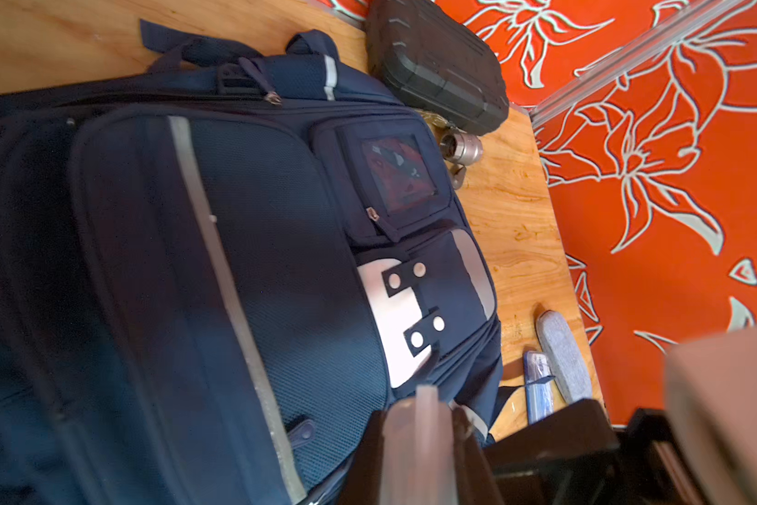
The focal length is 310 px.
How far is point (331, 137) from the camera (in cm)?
29.9
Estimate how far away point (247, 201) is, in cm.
21.5
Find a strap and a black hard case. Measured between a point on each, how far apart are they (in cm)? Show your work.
Strap: pixel (308, 42), depth ≈ 31.1 cm
Black hard case: pixel (436, 65), depth ≈ 41.6 cm
Difference in the image plane ≈ 14.2 cm
Depth difference = 41.6 - 31.1 = 10.5 cm
Straight-line distance = √(difference in the image plane² + depth difference²) = √(14.2² + 10.5²) = 17.7 cm
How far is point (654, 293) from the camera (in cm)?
62.9
